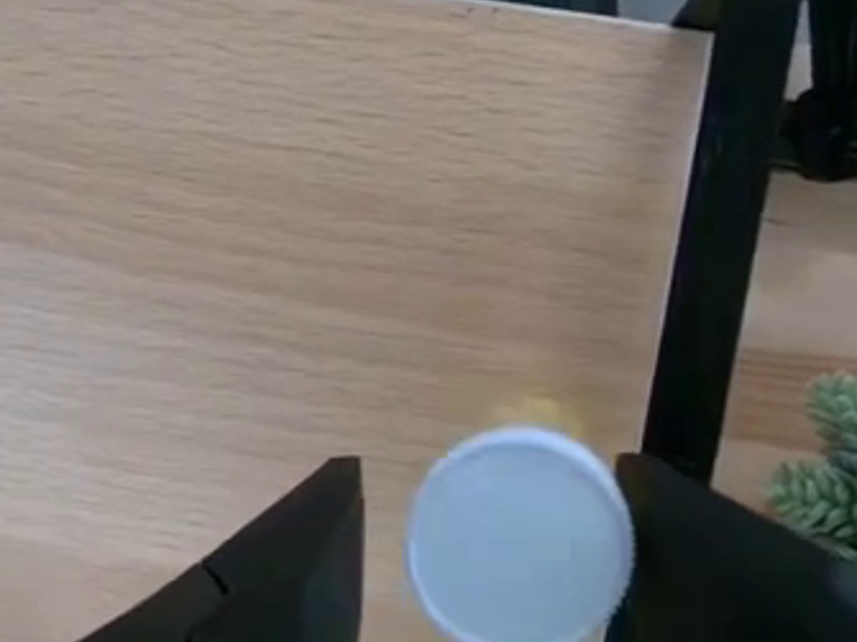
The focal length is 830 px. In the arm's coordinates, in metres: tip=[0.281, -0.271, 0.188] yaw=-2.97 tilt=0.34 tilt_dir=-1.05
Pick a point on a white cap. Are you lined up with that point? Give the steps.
White cap: pixel (518, 528)
Going straight down, the gripper lands at: (503, 486)
Gap right in the image: about 0.002 m
Gap up in the image: about 0.000 m
Image right, in the arm's axes = (cos(yaw), sin(yaw)) = (cos(-2.97), sin(-2.97)) = (-0.985, -0.171)
Image up, in the arm's axes = (-sin(yaw), cos(yaw)) = (0.171, -0.985)
Move = gap right * image right + gap up * image up = 0.002 * (-0.985, -0.171) + 0.000 * (0.171, -0.985) = (-0.002, 0.000) m
Target = tip + move = (0.281, -0.271) + (-0.002, 0.000) = (0.279, -0.271) m
Distance to move = sqrt((-0.002)^2 + 0.000^2) = 0.002 m
Lined up (within 0.02 m)? 0.002 < 0.02, so yes
